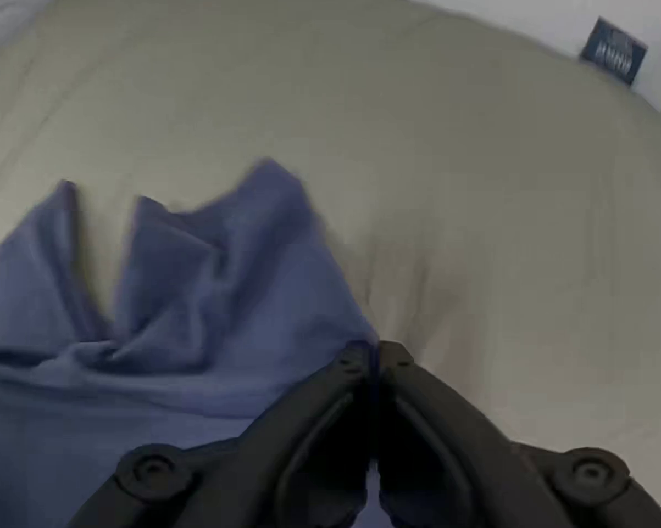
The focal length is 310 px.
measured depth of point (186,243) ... 0.197 m
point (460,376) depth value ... 0.190 m
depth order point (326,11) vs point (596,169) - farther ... point (326,11)
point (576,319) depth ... 0.204 m
